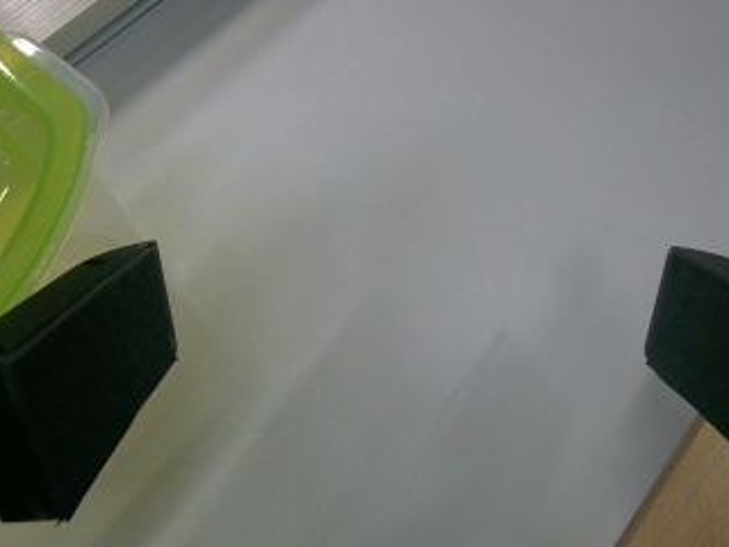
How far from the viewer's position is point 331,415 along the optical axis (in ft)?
0.407

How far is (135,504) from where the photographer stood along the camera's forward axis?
0.399ft

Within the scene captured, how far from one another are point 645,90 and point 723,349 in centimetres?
11.1

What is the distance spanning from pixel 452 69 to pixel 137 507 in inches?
6.41

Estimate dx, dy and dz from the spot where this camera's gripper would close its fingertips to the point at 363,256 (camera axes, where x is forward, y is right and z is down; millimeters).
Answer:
(33, -13, -7)

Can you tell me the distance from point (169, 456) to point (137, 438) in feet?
0.036

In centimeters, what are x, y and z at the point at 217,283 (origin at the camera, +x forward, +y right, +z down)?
(14.8, -4.3, 0.3)

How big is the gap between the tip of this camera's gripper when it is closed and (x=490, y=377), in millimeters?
32

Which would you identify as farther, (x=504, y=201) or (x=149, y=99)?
(x=149, y=99)

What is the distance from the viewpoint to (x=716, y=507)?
10.2cm

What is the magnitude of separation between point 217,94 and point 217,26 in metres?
0.041

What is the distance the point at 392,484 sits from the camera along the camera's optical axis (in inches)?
4.50

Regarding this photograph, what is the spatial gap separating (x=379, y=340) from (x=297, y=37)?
0.426 ft

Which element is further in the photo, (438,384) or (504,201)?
(504,201)

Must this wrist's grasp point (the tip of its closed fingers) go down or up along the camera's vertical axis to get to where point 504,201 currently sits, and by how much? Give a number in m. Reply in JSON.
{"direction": "up", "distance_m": 0.023}

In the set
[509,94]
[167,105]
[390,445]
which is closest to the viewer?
[390,445]

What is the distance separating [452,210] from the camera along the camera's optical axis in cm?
14.6

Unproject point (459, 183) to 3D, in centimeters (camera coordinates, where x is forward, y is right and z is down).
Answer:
(15.0, 2.9, -2.7)

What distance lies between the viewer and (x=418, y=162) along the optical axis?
0.511 feet

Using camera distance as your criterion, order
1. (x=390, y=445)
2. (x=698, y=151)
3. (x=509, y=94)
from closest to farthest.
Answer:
(x=390, y=445) → (x=698, y=151) → (x=509, y=94)

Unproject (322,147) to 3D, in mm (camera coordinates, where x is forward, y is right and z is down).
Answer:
(166, -14, -42)

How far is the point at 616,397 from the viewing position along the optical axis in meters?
0.115

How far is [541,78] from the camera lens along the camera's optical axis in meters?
0.163

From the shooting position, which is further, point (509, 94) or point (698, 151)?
point (509, 94)

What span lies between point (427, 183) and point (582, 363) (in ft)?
0.224

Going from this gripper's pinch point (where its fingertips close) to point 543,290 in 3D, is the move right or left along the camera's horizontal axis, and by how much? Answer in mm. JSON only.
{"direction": "right", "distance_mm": 35}

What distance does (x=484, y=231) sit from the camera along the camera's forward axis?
14.1cm
